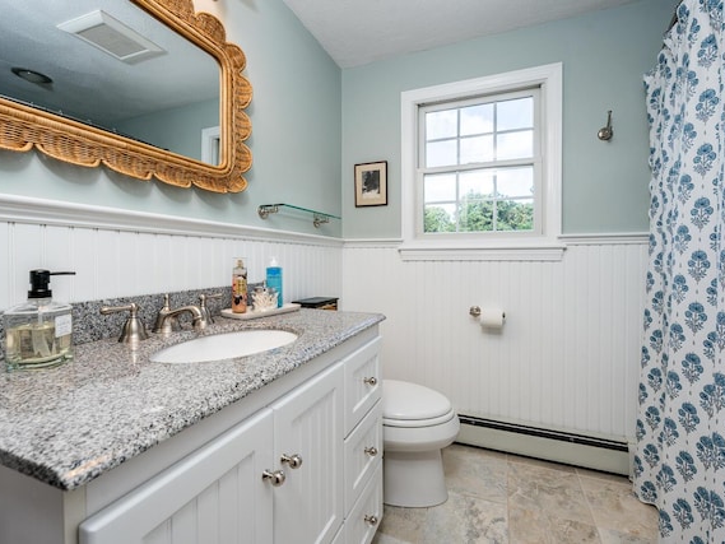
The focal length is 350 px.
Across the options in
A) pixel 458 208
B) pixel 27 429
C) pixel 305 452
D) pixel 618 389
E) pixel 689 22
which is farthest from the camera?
pixel 458 208

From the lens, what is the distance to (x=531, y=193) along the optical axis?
6.21 feet

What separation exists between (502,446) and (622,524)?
0.59 metres

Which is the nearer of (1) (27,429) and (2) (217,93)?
(1) (27,429)

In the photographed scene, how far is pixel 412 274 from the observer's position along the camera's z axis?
6.81 ft

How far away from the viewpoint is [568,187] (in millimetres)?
1745

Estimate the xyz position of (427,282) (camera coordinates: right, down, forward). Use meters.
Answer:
(0.39, 0.06, 2.04)

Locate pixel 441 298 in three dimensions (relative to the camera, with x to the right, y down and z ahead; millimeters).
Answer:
(460, 155, 2002)

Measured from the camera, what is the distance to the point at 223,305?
52.6 inches

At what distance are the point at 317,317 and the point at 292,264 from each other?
0.55 m

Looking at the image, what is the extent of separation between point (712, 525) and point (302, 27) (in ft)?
8.18

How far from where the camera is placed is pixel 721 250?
2.93 ft

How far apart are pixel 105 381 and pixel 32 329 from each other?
23 cm

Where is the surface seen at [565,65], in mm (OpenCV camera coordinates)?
(1028, -1043, 1734)

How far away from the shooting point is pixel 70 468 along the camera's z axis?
360mm

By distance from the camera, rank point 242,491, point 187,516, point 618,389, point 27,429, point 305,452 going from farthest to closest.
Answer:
point 618,389 → point 305,452 → point 242,491 → point 187,516 → point 27,429

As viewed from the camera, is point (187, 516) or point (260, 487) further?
point (260, 487)

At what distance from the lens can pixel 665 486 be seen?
45.4 inches

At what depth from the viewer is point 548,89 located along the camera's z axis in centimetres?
177

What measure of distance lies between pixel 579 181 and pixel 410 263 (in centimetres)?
96

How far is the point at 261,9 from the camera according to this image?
1549mm

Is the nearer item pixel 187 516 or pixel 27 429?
pixel 27 429

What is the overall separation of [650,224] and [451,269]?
92cm
